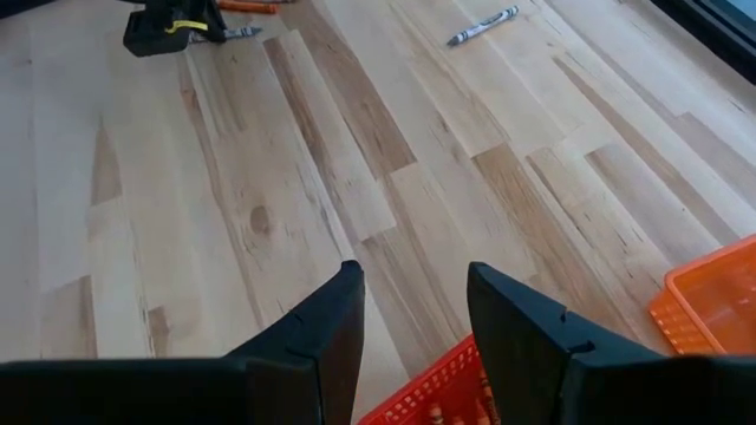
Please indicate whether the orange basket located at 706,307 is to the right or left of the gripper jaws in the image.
right
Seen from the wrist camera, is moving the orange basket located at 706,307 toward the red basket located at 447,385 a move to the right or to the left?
left
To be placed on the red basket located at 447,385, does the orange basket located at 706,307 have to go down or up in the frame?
down
